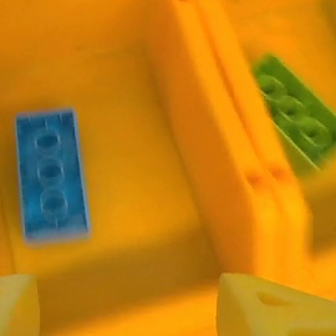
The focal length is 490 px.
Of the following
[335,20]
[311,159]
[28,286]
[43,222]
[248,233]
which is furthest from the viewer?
[335,20]

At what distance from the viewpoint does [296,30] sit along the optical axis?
0.304 m

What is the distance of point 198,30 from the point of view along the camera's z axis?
0.685 ft

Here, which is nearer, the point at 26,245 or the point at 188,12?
the point at 188,12

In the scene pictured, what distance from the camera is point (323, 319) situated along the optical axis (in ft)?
0.247

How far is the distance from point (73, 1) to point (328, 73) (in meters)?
0.160

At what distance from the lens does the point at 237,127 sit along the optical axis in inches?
7.76

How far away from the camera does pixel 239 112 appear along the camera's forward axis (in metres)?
0.201

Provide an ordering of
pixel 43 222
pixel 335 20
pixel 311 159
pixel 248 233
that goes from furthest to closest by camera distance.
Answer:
pixel 335 20
pixel 311 159
pixel 43 222
pixel 248 233

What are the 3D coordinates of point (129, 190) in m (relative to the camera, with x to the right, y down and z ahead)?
(-0.020, 0.012, 0.261)

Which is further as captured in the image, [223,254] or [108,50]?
[108,50]

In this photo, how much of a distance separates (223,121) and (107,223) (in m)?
0.091

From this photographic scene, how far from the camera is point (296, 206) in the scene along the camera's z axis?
191mm

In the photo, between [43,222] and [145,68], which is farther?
[145,68]

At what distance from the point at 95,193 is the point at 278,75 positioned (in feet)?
0.389

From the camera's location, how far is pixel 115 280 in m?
0.247

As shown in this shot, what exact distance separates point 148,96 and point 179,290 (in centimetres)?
10.5

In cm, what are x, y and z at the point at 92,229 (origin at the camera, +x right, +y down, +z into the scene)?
(-3.9, 3.1, 25.2)

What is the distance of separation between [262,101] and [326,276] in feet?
0.266

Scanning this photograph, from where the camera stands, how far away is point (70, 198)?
0.234 meters

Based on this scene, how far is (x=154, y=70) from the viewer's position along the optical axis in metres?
0.268

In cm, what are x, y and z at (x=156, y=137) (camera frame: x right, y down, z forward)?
(-0.7, -1.7, 27.1)

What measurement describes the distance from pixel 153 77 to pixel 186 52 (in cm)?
6.5
